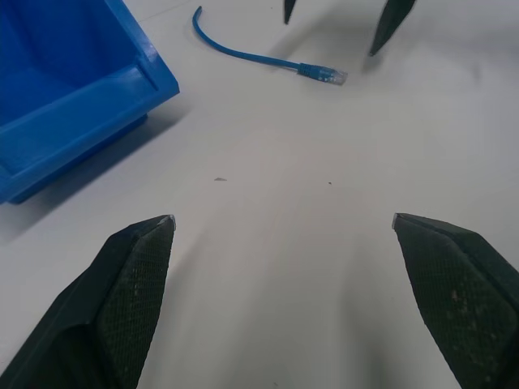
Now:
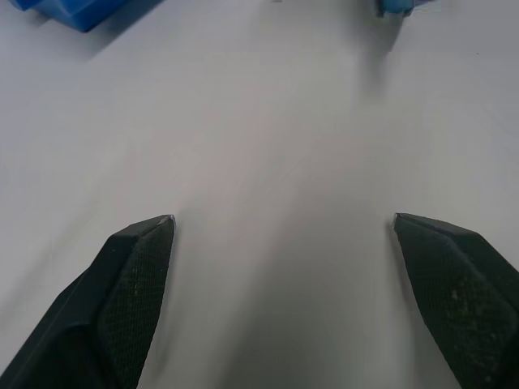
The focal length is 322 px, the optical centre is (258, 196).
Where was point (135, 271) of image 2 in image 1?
on the gripper
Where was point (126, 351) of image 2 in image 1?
on the gripper
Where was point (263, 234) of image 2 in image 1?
out of view
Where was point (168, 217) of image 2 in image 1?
on the gripper
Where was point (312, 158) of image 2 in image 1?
[245, 372]
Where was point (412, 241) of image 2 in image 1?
on the gripper
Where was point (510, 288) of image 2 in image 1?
on the gripper
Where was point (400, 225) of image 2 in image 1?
on the gripper
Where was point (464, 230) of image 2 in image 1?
on the gripper
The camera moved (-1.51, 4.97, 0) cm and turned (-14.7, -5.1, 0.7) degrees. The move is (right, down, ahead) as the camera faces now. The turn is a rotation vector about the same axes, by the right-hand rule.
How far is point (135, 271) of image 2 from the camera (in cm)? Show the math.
Same point in image 1: it moves with the camera, so can't triangulate
Depth ≈ 7.0 cm
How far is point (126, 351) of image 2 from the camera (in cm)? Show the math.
Same point in image 1: it moves with the camera, so can't triangulate
Depth ≈ 6.5 cm
